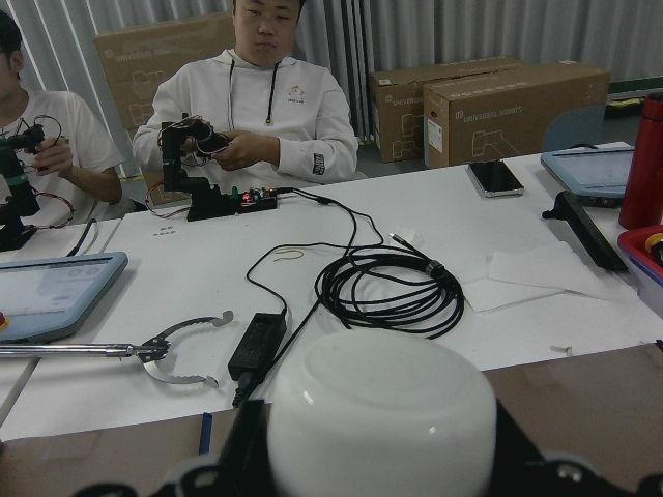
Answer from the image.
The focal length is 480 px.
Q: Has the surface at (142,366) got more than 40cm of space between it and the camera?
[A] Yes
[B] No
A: [A]
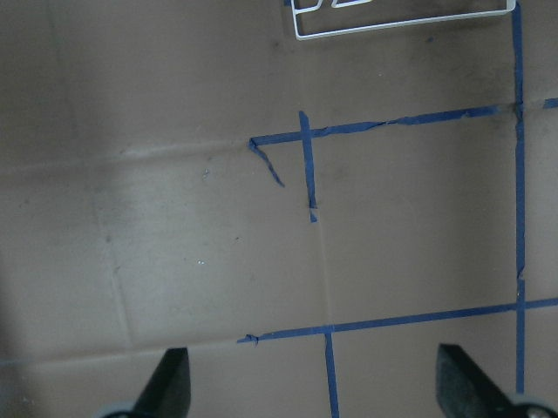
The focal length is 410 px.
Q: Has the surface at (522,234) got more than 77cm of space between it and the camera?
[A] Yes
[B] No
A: [B]
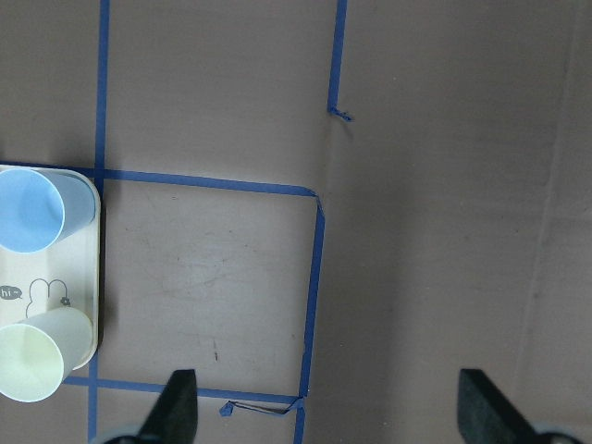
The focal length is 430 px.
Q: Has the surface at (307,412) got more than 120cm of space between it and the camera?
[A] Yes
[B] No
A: [B]
